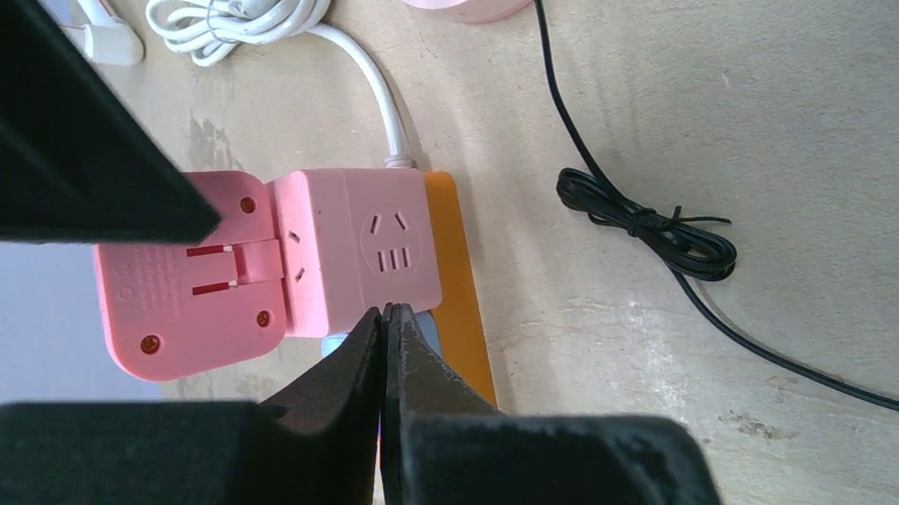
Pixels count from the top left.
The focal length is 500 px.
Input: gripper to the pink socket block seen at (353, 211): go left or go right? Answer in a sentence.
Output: To center on the pink socket block seen at (353, 211), the arm must translate left.
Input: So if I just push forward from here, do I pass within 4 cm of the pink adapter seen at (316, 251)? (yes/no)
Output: yes
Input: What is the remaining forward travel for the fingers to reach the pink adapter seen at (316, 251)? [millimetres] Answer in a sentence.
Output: The fingertips would draw level with the pink adapter seen at (316, 251) after a forward move of 28 mm.
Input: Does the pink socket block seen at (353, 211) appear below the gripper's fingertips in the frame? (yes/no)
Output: No.
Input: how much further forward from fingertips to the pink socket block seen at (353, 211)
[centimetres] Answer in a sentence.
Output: Along the gripper's pointing direction, the pink socket block seen at (353, 211) lies ahead of the fingertips by 5 cm.
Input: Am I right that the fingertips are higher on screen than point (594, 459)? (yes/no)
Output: Yes.
